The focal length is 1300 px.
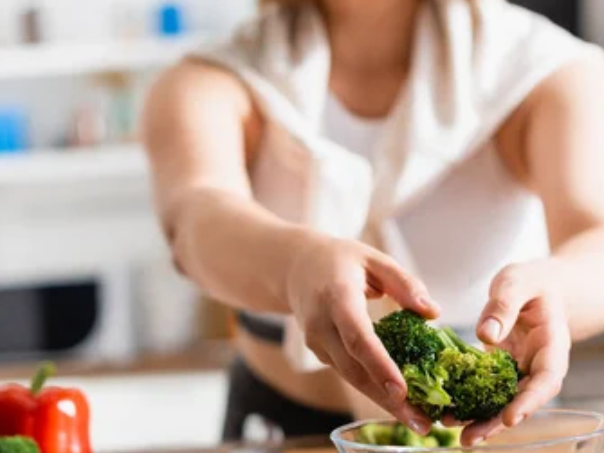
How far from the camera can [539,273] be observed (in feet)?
3.30

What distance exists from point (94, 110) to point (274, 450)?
2568 mm

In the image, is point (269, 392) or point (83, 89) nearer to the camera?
point (269, 392)

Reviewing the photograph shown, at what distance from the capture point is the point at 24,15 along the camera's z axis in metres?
3.73

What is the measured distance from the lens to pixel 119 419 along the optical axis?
324 cm

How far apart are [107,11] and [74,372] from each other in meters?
1.19

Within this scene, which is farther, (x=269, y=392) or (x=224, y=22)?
(x=224, y=22)

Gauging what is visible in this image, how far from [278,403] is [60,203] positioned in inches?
93.3

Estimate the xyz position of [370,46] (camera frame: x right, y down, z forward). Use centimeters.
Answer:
(9, -23, 169)

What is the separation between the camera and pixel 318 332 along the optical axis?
36.4 inches

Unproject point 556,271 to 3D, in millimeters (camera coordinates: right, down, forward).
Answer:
(211, 38, 1090)

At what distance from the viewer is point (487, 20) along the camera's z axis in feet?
5.31

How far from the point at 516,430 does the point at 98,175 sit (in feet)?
8.72

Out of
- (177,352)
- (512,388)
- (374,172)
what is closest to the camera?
(512,388)

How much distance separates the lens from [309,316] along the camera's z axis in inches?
36.7

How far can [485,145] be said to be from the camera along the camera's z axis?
161 centimetres

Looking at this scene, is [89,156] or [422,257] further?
[89,156]

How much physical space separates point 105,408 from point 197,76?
1.82 meters

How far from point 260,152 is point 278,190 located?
2.4 inches

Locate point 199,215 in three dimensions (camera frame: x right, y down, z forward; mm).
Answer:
(-102, -11, 1287)

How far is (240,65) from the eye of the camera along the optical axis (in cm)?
162

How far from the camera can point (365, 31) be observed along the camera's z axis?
1682 millimetres

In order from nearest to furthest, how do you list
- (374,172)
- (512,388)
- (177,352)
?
(512,388) → (374,172) → (177,352)
